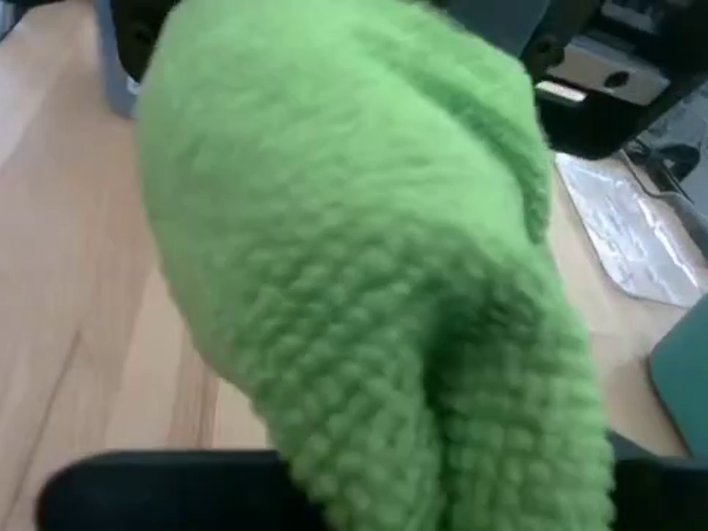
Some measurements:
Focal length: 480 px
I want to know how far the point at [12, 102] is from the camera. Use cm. Somewhere near 34.2 cm.
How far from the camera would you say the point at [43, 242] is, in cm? That's 28.1 cm.
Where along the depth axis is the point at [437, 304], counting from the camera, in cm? Roughly 5.6 cm.
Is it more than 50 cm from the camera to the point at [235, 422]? No.
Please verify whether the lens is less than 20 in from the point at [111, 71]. Yes.
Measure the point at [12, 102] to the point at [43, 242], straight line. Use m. Estimated: 0.127 m.
